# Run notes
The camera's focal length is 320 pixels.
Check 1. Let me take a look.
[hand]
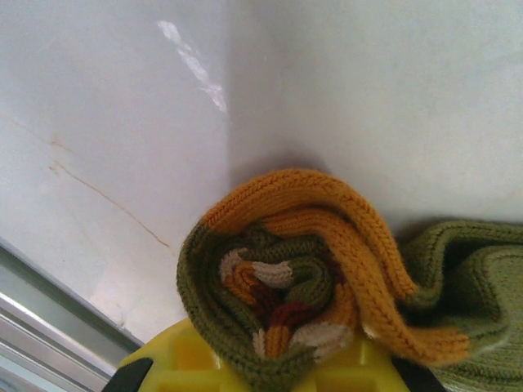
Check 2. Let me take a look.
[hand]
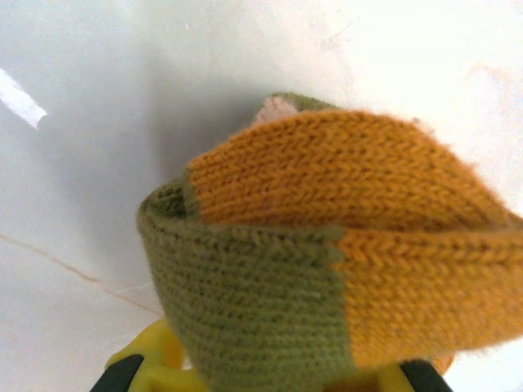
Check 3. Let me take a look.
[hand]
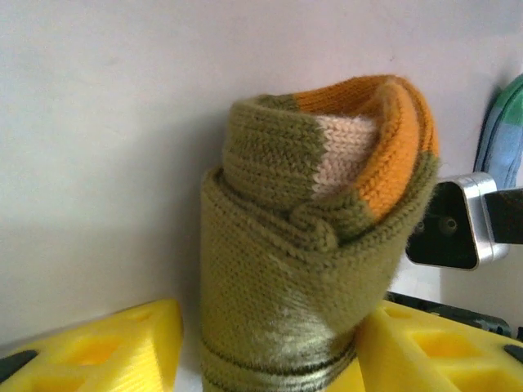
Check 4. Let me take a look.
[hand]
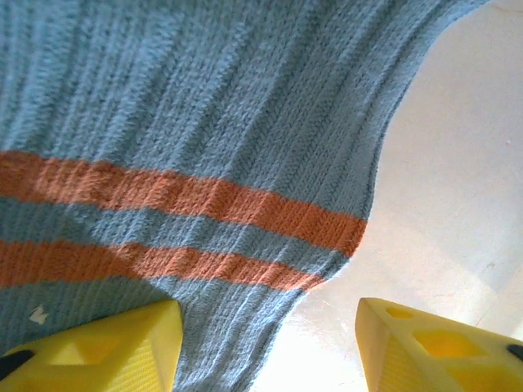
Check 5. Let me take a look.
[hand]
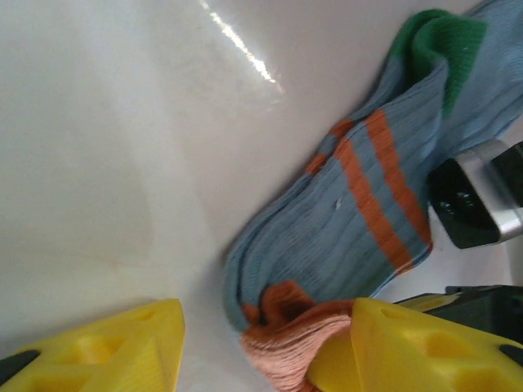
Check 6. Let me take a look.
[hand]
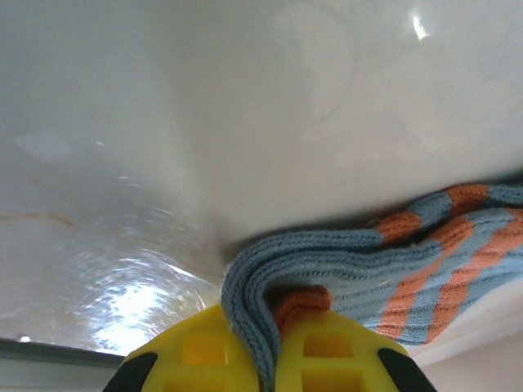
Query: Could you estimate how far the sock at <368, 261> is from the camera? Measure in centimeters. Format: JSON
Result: {"answer_cm": 7.5}
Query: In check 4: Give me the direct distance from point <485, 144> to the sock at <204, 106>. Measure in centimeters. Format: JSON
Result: {"answer_cm": 11.3}
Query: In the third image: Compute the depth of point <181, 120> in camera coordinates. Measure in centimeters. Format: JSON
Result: {"answer_cm": 8.5}
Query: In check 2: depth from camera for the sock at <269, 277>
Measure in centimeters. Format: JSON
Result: {"answer_cm": 4.9}
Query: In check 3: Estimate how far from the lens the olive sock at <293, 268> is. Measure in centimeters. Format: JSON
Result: {"answer_cm": 6.2}
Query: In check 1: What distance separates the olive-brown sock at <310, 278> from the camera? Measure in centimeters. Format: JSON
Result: {"answer_cm": 7.3}
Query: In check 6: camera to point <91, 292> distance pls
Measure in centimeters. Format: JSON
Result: {"answer_cm": 6.7}
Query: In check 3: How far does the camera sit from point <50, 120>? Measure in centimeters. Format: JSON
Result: {"answer_cm": 6.6}
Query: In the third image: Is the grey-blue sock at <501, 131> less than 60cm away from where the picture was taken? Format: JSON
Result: {"answer": true}
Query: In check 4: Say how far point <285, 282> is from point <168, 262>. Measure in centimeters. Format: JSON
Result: {"answer_cm": 3.9}
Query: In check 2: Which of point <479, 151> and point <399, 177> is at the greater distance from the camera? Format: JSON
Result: {"answer": "point <479, 151>"}
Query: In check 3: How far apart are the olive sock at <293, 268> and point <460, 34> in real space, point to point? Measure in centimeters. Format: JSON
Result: {"answer_cm": 18.9}
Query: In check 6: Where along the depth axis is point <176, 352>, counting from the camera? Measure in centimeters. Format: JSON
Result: {"answer_cm": 6.4}
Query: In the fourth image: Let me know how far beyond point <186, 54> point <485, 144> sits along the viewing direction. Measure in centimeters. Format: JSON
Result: {"answer_cm": 6.4}
